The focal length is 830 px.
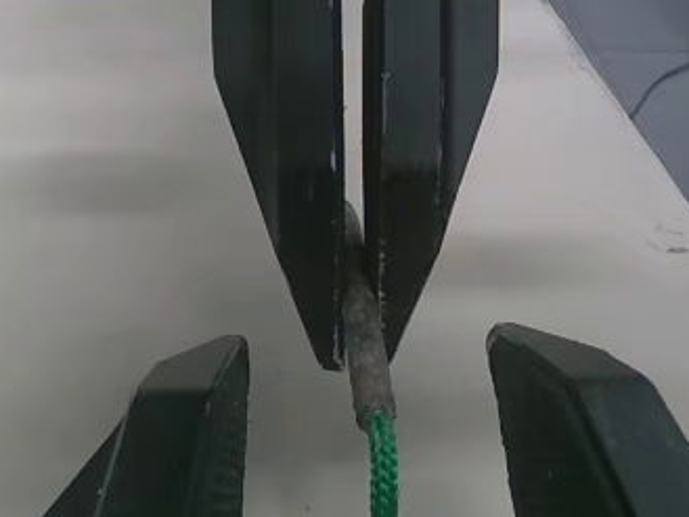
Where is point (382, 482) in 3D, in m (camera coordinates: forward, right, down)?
(0.087, 0.004, 0.024)

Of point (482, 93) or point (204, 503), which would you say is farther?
point (482, 93)

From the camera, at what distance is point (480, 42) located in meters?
0.10

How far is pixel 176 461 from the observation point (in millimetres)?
69

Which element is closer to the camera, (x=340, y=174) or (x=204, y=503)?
(x=204, y=503)

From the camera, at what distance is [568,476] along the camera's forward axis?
2.85 inches

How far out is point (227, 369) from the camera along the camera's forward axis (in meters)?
0.09

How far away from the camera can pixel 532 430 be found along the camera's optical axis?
83mm

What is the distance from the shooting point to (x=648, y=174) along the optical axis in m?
0.19

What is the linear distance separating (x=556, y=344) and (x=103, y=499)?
4.9 centimetres

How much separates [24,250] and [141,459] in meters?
0.10

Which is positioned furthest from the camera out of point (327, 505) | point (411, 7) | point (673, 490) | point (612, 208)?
point (612, 208)

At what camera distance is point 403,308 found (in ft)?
0.34

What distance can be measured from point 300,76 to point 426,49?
15mm

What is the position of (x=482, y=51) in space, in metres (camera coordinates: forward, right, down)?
(0.102, 0.017, -0.025)

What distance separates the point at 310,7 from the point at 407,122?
1.8cm

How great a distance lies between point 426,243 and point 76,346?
0.07 m

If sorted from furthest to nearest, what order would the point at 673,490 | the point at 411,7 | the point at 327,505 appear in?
the point at 327,505 > the point at 411,7 > the point at 673,490

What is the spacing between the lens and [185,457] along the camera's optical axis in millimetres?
69

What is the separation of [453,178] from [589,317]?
0.07 metres

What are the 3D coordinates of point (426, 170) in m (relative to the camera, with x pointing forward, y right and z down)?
(0.101, 0.010, -0.011)

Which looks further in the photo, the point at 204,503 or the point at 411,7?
the point at 411,7

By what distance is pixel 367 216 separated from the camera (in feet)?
0.34
